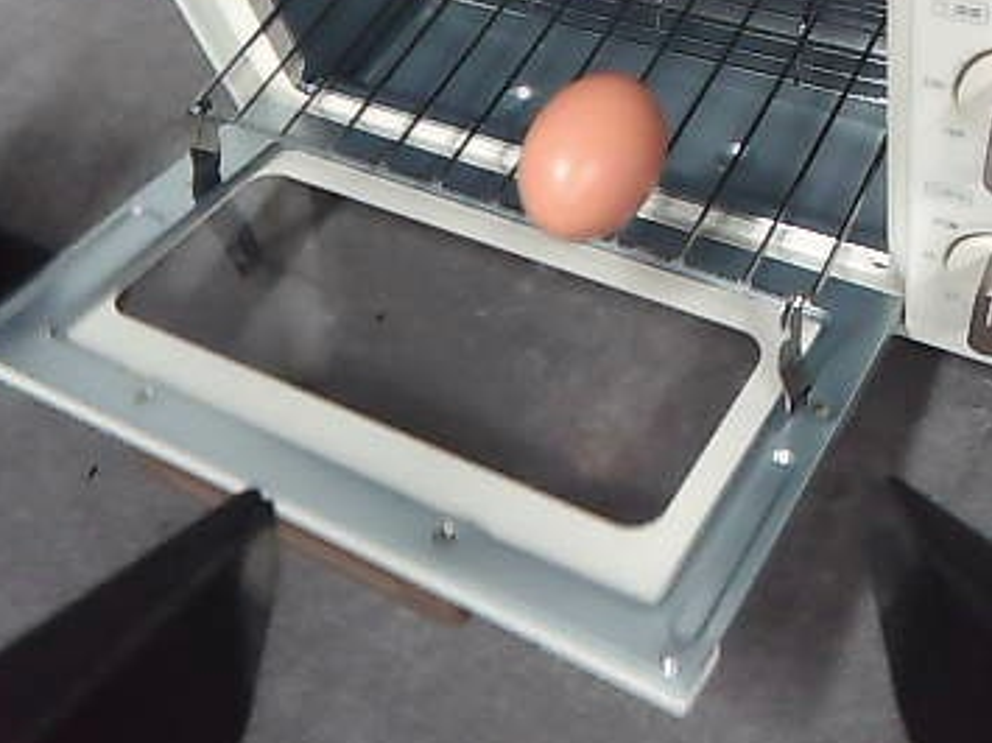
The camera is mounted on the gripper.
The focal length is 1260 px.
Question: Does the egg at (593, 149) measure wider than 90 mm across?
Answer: Nope

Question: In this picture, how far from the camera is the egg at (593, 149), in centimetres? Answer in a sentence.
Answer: The egg at (593, 149) is at a depth of 37.4 cm.

